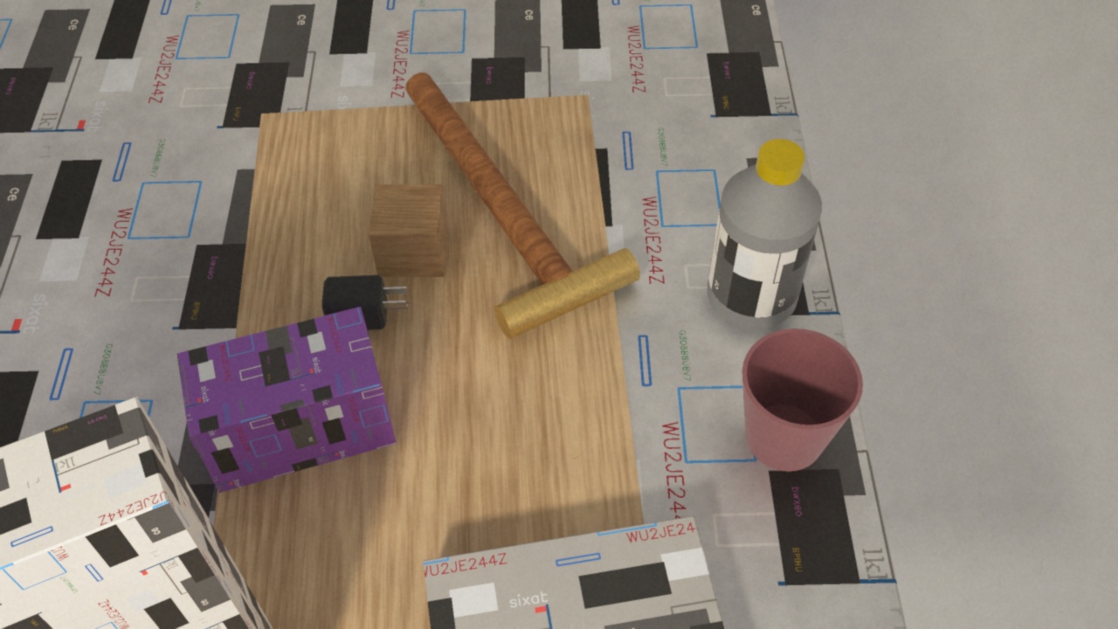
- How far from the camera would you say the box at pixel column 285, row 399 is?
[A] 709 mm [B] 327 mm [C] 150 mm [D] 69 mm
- A
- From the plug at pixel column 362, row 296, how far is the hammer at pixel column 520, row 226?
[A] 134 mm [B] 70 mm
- A
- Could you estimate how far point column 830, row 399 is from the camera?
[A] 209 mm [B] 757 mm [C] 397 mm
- B
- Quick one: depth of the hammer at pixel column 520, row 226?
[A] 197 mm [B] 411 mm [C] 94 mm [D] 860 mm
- D
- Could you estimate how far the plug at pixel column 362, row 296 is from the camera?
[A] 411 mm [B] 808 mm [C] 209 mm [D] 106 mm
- B
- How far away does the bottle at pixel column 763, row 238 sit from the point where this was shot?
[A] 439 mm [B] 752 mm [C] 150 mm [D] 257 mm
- B
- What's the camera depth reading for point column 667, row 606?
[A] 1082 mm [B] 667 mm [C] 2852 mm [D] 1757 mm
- B
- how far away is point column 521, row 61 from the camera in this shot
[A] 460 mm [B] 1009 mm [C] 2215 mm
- B
